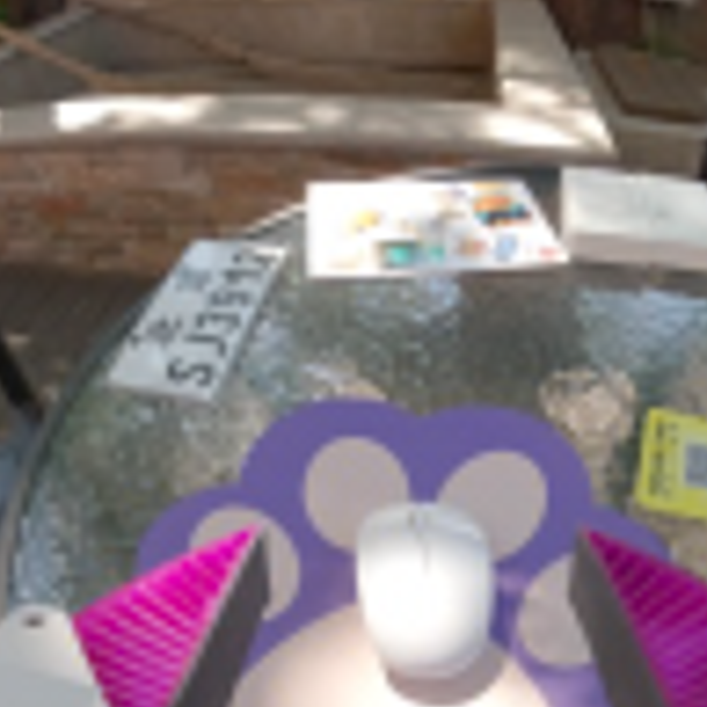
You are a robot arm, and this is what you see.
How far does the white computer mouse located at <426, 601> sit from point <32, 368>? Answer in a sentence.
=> From point <32, 368> to the white computer mouse located at <426, 601> it is 153 cm.
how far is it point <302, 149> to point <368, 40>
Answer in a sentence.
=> The estimated distance from point <368, 40> to point <302, 149> is 187 cm.
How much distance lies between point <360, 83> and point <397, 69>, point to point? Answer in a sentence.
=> The distance separating point <360, 83> and point <397, 69> is roughly 30 cm.
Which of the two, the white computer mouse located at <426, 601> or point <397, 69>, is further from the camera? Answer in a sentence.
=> Comparing point <397, 69> and the white computer mouse located at <426, 601>, the more distant object is point <397, 69>.
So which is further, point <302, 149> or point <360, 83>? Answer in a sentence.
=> Between point <302, 149> and point <360, 83>, the object deeper in the scene is point <360, 83>.
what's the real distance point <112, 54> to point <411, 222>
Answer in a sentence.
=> The actual distance between point <112, 54> and point <411, 222> is close to 338 cm.
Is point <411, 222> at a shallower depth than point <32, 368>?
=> Yep
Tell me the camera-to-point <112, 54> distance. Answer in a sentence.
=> The estimated depth of point <112, 54> from the camera is 318 cm.
